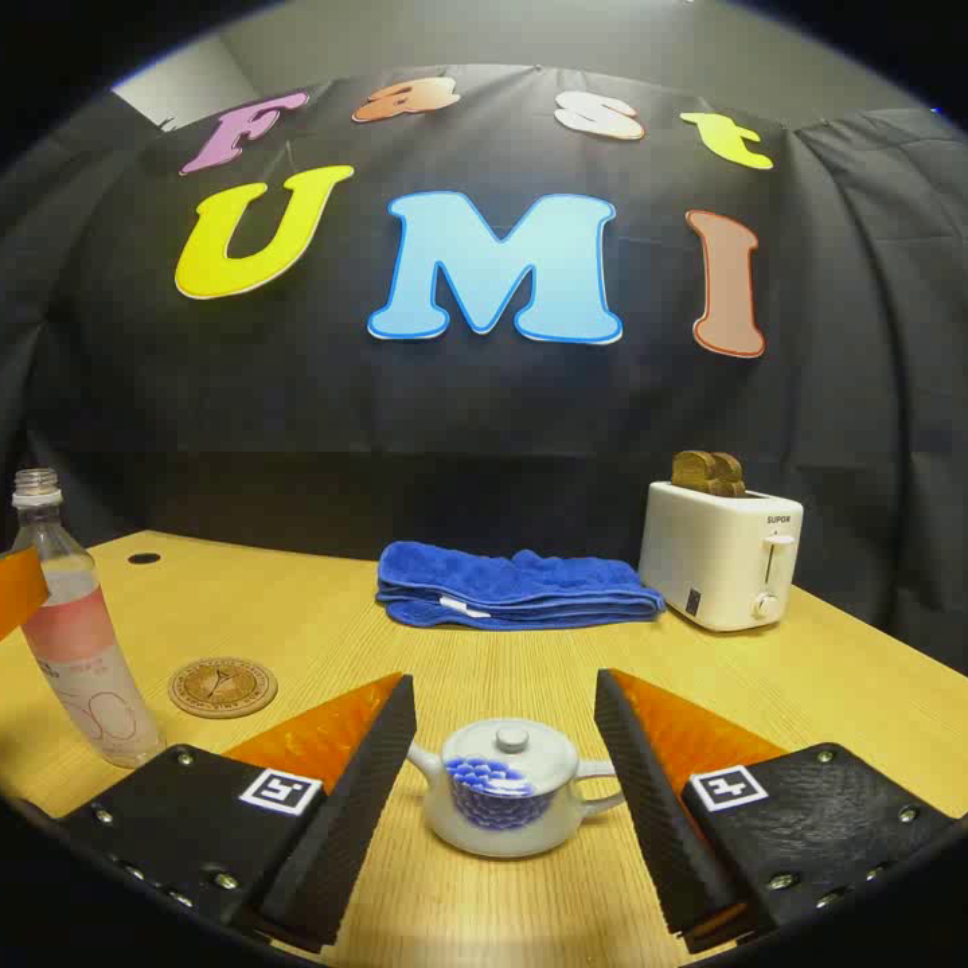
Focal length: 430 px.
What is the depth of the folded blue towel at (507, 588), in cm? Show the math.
True size ≈ 33.2 cm
Edges: (377, 582), (661, 597)
Apparent size = √((661 − 377)² + (597 − 582)²) = 284 px
Depth = focal length × true size / apparent size = 430 × 33.2 / 284 = 50.3 cm
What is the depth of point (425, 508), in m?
0.626
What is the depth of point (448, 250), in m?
0.572
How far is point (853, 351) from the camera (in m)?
0.549
